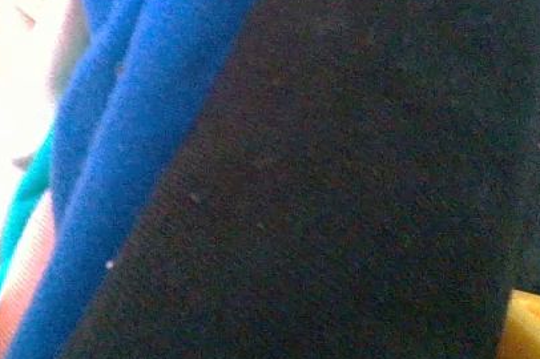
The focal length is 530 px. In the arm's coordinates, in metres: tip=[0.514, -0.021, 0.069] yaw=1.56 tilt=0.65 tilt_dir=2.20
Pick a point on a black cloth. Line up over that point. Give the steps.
Black cloth: pixel (415, 145)
Where the gripper would land: (228, 312)
Gap right in the picture ≈ 0.012 m
Gap up in the picture ≈ 0.032 m
Picture right, in the arm's axes = (cos(yaw), sin(yaw)) = (cos(1.56), sin(1.56)) = (0.011, 1.000)
Picture up, in the arm's axes = (-sin(yaw), cos(yaw)) = (-1.000, 0.011)
Move = gap right · picture right + gap up · picture up = 0.012 · (0.011, 1.000) + 0.032 · (-1.000, 0.011) = (-0.032, 0.012) m
Target = tip + move = (0.514, -0.021) + (-0.032, 0.012) = (0.482, -0.009) m
Distance to move = √((-0.032)² + 0.012²) = 0.034 m
Already lined up (within 0.02 m)? 0.034 ≥ 0.02, so no
